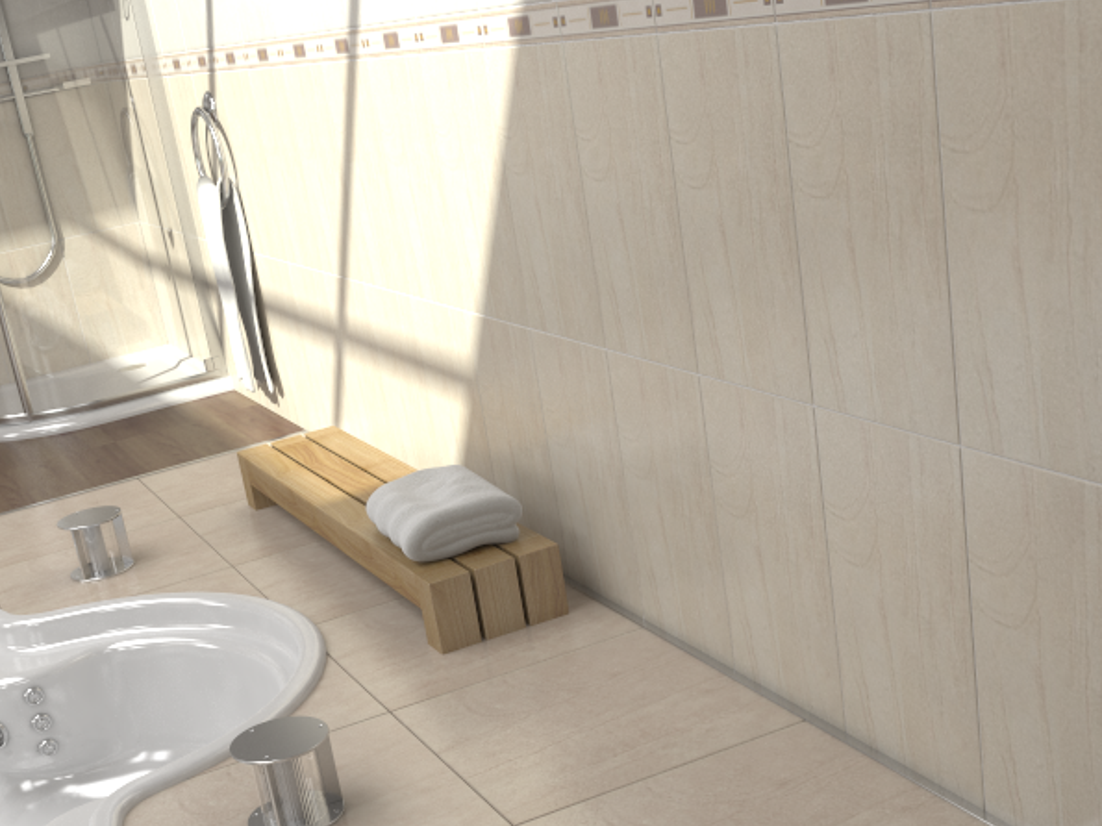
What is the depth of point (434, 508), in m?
3.12
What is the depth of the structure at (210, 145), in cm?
471.0
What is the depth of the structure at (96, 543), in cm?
379.8
